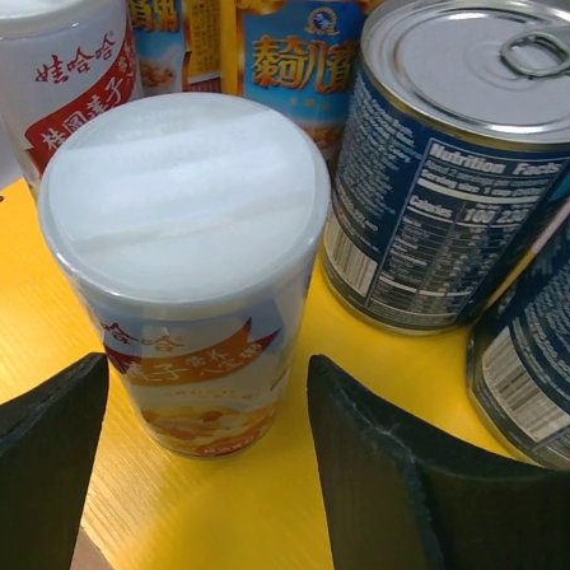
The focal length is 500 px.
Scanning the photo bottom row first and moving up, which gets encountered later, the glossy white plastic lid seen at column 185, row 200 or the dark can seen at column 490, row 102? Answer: The dark can
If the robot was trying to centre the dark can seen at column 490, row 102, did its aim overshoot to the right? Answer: No
